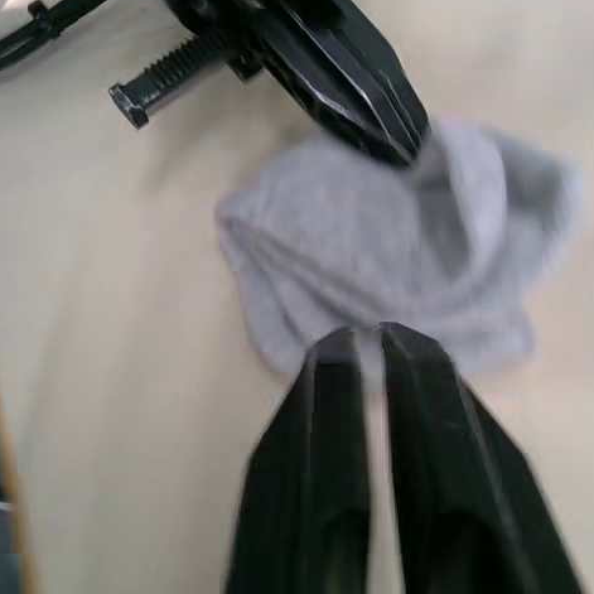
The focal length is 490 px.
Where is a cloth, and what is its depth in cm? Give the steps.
Pixel: (342, 240)
Edges: (225, 251), (566, 244)
Apparent size = sqrt((566 - 225)^2 + (251 - 244)^2) = 341 px
Actual size: about 10.9 cm
Distance from the camera = focal length * actual size / apparent size = 490 * 10.9 / 341 = 15.7 cm
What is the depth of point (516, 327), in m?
0.13
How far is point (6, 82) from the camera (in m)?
0.26
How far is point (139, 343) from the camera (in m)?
0.17
